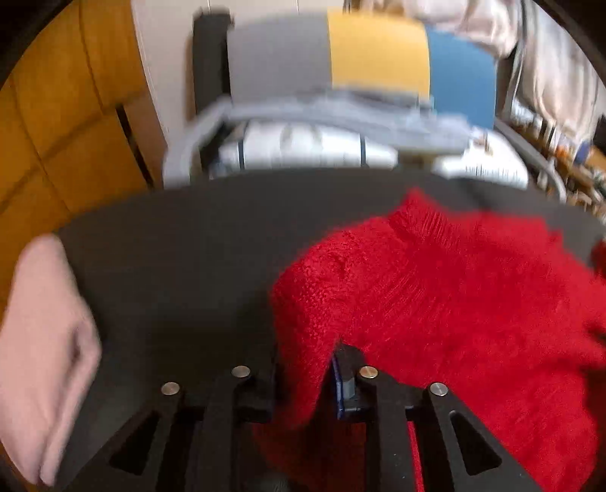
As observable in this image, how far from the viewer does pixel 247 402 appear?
6.3 cm

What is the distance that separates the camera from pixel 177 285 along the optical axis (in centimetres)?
19.3

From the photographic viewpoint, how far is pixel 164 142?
1030 millimetres

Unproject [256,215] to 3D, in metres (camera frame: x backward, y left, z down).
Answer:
(-0.241, 0.048, -0.051)

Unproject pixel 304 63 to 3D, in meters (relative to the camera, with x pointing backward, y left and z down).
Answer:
(-0.594, -0.008, -0.708)

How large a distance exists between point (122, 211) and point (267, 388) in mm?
369

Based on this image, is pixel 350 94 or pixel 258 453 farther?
pixel 350 94

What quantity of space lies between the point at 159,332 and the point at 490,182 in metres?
0.492

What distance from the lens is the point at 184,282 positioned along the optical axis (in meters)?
0.195

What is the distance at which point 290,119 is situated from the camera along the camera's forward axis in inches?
23.04

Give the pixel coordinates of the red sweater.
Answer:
[455, 303]

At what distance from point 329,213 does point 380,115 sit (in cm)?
54.9

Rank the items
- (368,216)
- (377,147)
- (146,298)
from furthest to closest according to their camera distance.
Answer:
(377,147) > (368,216) > (146,298)

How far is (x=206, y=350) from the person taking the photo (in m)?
0.156

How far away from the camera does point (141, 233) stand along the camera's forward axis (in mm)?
244

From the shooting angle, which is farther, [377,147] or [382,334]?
[377,147]

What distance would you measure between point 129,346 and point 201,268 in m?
0.103

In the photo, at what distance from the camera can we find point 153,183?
92.3cm
